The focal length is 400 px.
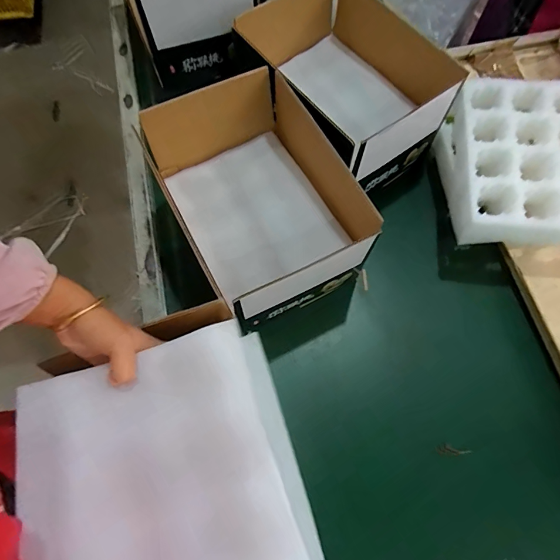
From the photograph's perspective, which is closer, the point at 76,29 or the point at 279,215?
the point at 279,215

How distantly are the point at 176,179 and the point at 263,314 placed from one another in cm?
28.0

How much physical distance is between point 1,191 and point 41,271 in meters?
1.879

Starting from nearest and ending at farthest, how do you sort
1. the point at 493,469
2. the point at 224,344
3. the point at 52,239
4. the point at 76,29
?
the point at 224,344
the point at 493,469
the point at 52,239
the point at 76,29

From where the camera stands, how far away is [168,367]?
0.382 metres

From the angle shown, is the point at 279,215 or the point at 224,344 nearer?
the point at 224,344

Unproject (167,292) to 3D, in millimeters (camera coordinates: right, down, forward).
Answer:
(-192, 22, 688)

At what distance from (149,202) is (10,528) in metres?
0.561

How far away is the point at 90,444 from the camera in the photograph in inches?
14.14

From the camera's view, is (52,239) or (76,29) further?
(76,29)

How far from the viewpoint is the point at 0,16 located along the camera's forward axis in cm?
174.2

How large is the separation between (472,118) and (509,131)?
0.061 m

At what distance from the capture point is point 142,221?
29.06 inches

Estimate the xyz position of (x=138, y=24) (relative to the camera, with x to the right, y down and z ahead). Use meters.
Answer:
(-0.251, -0.453, 0.722)

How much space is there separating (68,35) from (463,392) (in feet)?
7.010

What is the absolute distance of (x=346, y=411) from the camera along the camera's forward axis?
642mm

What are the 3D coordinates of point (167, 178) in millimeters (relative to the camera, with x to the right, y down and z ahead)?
(-189, -171, 683)

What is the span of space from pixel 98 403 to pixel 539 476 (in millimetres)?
610

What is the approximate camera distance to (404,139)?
62.6 centimetres

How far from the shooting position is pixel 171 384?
1.242ft

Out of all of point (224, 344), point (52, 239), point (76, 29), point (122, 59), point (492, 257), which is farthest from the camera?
point (76, 29)

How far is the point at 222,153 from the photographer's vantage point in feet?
2.314

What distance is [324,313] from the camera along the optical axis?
2.216ft
